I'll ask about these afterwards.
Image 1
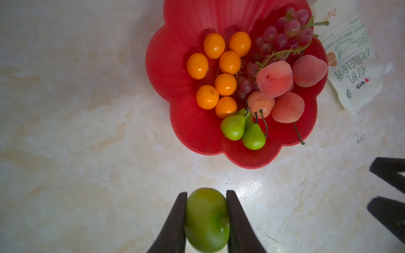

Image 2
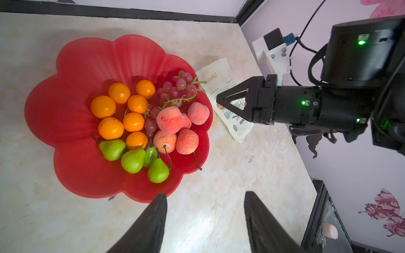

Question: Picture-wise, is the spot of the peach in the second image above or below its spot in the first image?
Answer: below

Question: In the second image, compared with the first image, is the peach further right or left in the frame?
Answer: left

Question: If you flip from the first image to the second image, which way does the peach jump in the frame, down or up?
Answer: down

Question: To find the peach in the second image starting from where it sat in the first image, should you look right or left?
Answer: left

